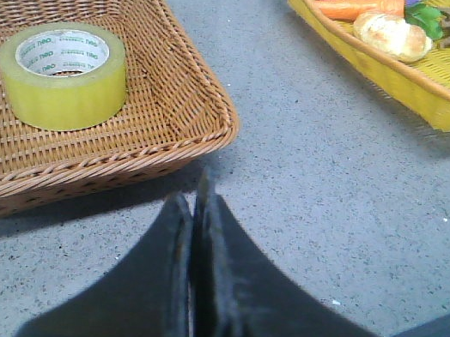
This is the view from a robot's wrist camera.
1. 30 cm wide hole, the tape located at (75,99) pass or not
Yes
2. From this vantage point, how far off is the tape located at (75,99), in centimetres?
Roughly 36.1 cm
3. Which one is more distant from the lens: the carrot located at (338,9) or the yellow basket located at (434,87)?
The carrot
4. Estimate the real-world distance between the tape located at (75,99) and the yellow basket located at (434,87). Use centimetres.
Roughly 31.1 cm
